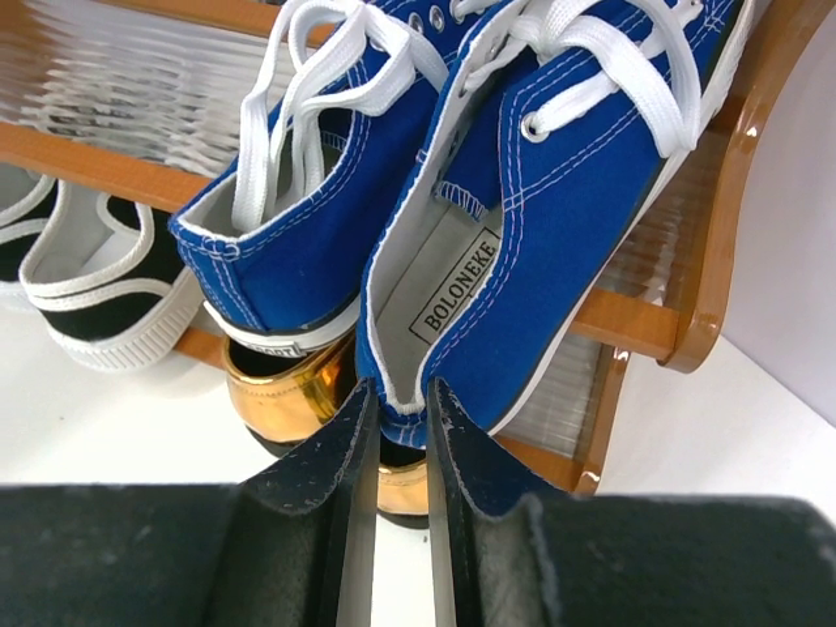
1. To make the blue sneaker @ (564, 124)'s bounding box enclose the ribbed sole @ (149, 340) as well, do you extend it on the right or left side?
left
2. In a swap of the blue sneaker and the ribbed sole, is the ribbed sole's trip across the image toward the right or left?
right
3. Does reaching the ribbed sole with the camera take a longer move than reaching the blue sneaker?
yes
